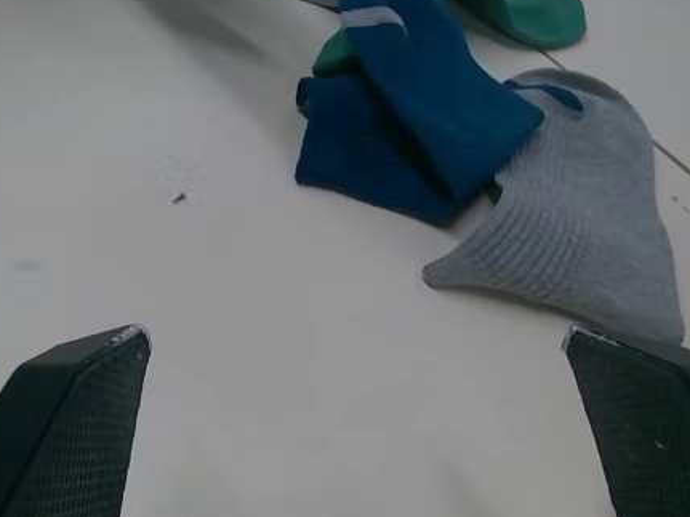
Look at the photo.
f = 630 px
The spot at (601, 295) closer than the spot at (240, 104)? Yes
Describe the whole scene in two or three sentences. A few pieces of knitted fabric that look like socks, in blue, grey and green, lie near the top and right of a plain whitish surface. Two dark, textured gripper fingers reach in from the lower left and lower right corners. A tiny speck of debris sits on the bare surface to the left.
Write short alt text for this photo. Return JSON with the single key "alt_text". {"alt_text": "Blue, grey and green knitted items on a pale surface, seen between two dark gripper fingers"}
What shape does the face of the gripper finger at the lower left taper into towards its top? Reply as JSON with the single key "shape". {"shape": "wedge"}
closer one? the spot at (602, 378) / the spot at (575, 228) Should be the spot at (602, 378).
